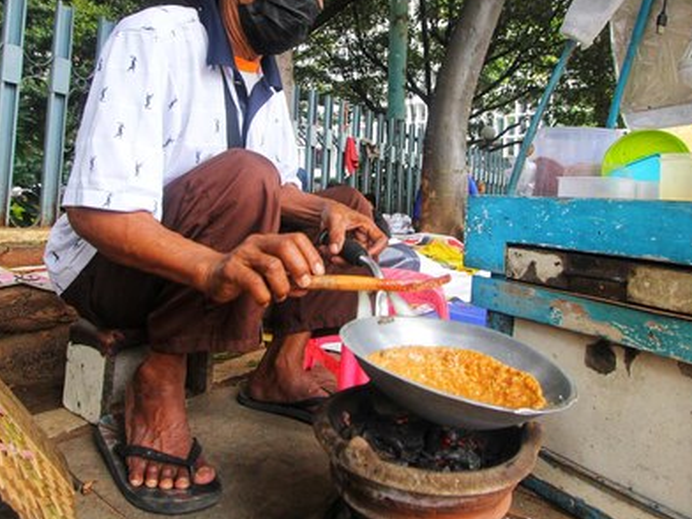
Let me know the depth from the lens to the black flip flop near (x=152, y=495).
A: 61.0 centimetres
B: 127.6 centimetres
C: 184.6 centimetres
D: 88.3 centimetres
D
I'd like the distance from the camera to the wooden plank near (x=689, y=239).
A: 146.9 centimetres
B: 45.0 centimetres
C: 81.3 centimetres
C
